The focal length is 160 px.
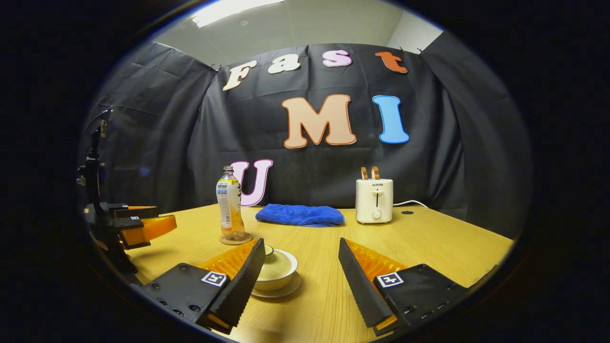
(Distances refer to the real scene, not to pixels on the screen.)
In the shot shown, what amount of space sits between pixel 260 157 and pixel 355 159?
0.51 m

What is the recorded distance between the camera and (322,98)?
0.75 meters

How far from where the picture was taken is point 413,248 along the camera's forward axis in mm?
242

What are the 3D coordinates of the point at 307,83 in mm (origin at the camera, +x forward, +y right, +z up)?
(771, 8, 627)

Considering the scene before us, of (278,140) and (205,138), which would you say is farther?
(205,138)

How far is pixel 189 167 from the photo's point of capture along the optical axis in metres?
0.91

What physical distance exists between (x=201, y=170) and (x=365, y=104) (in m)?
1.16

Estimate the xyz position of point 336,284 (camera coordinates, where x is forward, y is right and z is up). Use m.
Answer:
(0.175, 0.046, -0.188)

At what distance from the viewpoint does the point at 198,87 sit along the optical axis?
863 millimetres

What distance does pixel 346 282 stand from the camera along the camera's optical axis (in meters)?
0.18

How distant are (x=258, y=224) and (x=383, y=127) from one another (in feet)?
2.46

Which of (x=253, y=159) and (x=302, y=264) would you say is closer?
(x=302, y=264)

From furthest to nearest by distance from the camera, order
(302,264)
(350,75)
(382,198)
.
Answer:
(350,75) > (382,198) > (302,264)

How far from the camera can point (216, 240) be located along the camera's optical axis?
315 mm

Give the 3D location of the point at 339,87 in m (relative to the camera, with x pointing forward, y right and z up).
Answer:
(0.731, 0.193, 0.569)

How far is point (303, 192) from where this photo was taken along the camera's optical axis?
79.3cm

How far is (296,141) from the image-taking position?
773 mm

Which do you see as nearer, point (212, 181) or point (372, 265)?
point (372, 265)

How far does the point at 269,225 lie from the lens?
0.50 meters

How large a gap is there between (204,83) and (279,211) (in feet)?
4.63

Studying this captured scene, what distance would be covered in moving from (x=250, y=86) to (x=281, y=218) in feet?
3.30

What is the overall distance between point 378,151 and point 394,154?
0.294 feet

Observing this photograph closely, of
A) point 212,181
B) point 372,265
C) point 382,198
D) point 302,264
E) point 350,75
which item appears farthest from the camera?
point 212,181
